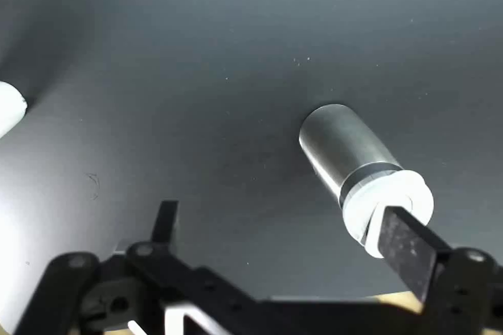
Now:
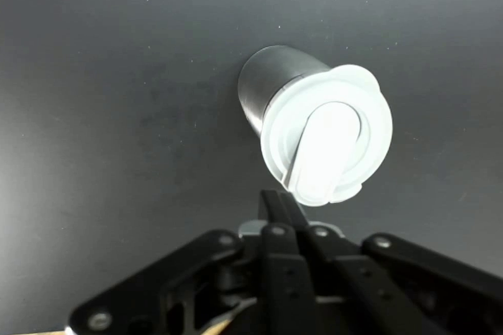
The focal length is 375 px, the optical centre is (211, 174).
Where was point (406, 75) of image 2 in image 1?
[436, 116]
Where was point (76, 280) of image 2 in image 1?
hidden
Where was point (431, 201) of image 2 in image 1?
[459, 209]
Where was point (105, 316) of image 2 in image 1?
on the gripper
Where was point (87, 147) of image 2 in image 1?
[179, 188]
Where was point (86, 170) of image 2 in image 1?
[179, 205]
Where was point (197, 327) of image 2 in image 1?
on the gripper
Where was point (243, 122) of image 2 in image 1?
[305, 162]
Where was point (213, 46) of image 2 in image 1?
[278, 107]
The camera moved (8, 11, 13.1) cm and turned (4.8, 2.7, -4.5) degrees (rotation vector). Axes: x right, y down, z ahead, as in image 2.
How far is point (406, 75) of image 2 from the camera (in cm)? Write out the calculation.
Match in image 1: (436, 116)
Lens distortion: small
Corrected for the turn = (436, 116) rotated by (-4.8, -2.7, 4.5) degrees = (414, 165)
Parallax in y = 165 - 75 = 90 px
Pixels from centre = 165 - 174 = -9 px
Depth = (focal length * move down - pixels from centre * move ahead) / parallax = (375 * 11 - (-9) * 13.1) / 90 = (4125 - (-117.9)) / 90 = 4242.9 / 90 = 47.1 cm
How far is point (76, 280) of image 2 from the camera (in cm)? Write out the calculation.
Match in image 1: hidden, so can't triangulate
Depth by eye ~ 59.1 cm
